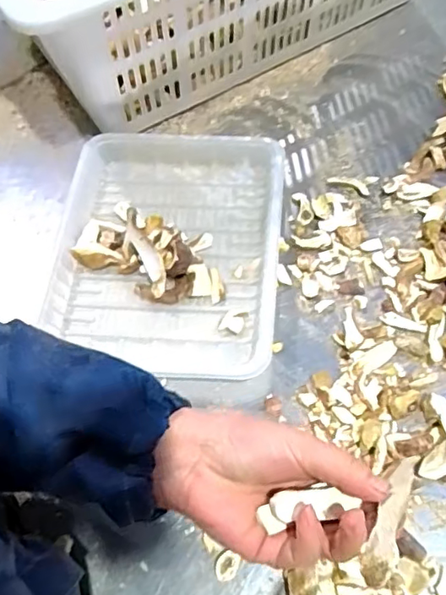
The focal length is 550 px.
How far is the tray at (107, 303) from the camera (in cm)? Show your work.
Endpoints: (55, 256), (277, 256)
Real size ≈ 20.8 cm
Size in the image = 277 - 55 = 222 px
Distance = focal length × real size / size in the image = 550 × 20.8 / 222 = 51.5 cm
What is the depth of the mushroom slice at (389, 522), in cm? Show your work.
Endpoints: (411, 456), (372, 587)
Real size ≈ 6.9 cm
Size in the image = √((411 - 372)² + (587 - 456)²) = 137 px
Distance = focal length × real size / size in the image = 550 × 6.9 / 137 = 27.7 cm
